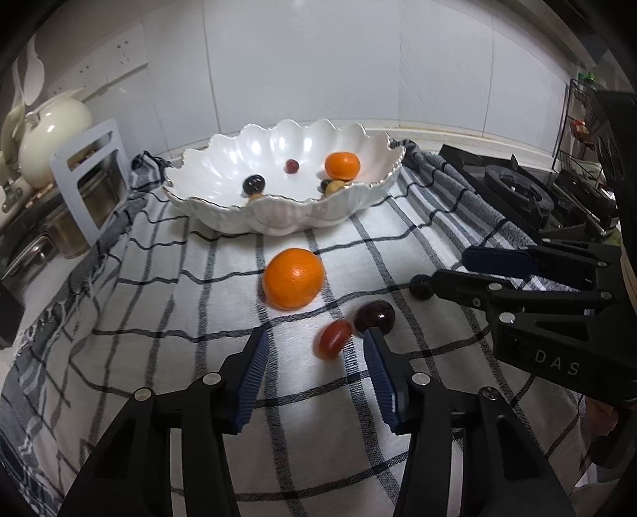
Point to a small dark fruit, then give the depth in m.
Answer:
(421, 286), 0.179 m

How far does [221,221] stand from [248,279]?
55mm

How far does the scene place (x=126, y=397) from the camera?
12.6 cm

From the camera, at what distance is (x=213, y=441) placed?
4.8cm

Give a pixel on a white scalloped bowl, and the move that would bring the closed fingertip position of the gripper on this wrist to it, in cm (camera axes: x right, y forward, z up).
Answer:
[279,206], offset (-2.6, 3.9, 8.0)

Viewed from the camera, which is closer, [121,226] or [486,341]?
[486,341]

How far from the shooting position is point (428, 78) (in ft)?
1.086

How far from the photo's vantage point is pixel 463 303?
115 mm

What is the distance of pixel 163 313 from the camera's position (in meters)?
0.181

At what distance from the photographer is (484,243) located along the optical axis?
20.9cm

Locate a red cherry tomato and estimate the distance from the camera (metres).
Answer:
[333, 339], 0.152 metres

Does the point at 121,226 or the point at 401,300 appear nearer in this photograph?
the point at 401,300

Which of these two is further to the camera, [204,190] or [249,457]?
[204,190]

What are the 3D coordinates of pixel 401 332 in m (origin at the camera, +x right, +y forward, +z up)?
(0.061, 0.163, -0.044)

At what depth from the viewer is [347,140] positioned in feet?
1.097

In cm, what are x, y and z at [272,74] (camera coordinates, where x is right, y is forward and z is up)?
(-7.0, 30.3, 32.2)

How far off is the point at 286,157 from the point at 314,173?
0.223 feet

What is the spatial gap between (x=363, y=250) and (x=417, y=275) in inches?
2.31

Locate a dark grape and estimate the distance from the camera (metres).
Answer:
(374, 315), 0.153 metres

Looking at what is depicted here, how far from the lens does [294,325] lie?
0.172 m

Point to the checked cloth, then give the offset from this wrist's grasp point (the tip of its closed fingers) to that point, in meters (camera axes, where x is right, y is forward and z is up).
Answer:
[199, 286], offset (-0.103, 0.070, 0.020)

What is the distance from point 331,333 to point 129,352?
0.558ft
